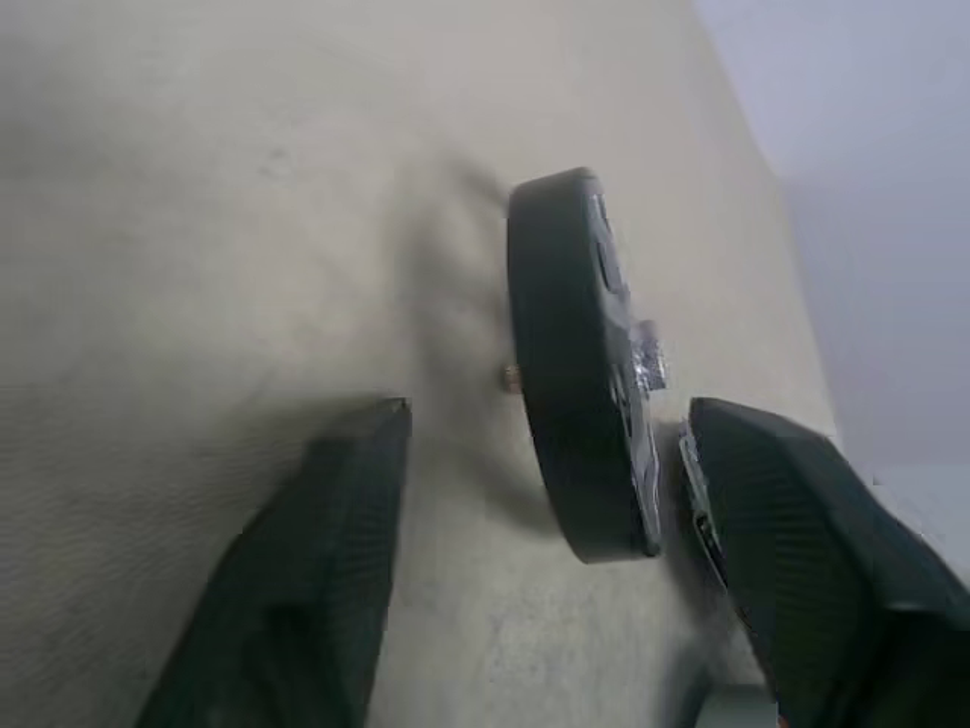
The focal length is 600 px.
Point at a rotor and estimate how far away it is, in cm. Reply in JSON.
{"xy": [584, 366], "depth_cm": 9.2}
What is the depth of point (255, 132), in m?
0.09
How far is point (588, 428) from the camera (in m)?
0.09
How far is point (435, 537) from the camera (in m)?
0.10
